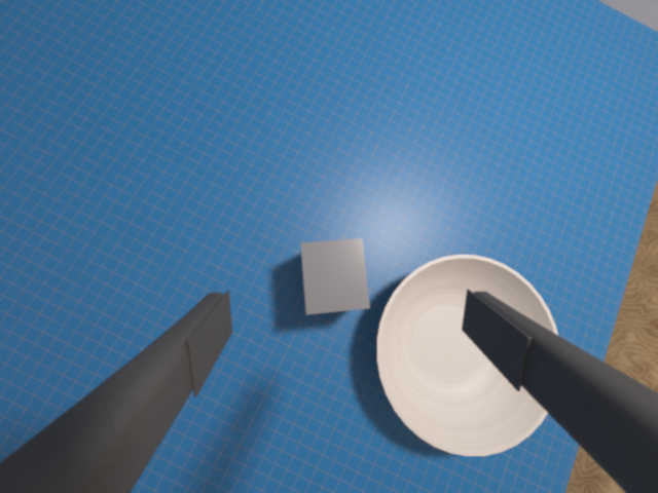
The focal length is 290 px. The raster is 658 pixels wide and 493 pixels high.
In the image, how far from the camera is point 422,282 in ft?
0.867

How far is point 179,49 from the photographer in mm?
301

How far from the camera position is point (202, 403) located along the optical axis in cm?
25.3

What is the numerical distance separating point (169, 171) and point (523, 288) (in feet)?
1.149

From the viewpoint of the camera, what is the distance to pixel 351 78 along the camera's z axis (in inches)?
12.35

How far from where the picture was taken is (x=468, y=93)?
0.324 metres

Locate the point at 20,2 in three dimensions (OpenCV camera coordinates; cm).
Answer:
(-31.7, -25.1, 29.3)

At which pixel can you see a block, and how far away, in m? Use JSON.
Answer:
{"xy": [334, 275], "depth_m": 0.219}

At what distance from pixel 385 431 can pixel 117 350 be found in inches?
9.91

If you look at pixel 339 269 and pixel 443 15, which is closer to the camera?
pixel 339 269

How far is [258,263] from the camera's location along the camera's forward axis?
275 mm

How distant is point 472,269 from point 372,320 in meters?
0.104

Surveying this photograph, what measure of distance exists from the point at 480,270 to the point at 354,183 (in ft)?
0.483

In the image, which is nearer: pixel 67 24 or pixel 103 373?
pixel 103 373

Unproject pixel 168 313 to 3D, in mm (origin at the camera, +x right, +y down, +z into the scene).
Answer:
(-147, 62, 261)

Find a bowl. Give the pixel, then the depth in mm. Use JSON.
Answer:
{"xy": [449, 365], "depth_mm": 273}

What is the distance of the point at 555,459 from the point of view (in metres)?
0.273

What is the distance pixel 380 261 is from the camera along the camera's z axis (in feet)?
0.939

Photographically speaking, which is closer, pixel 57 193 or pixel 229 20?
pixel 57 193
